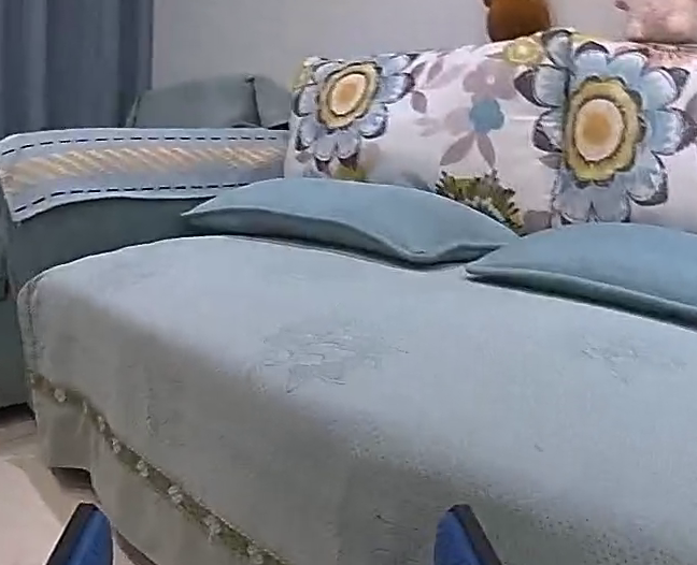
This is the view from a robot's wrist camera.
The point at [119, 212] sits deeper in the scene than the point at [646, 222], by 36.7 centimeters.
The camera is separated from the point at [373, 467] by 51.4 centimeters.
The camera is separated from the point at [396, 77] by 127.3 centimeters.
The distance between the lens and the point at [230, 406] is 65.5 centimeters.
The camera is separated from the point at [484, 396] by 53.3 centimeters.
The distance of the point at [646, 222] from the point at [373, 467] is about 60.4 centimeters.
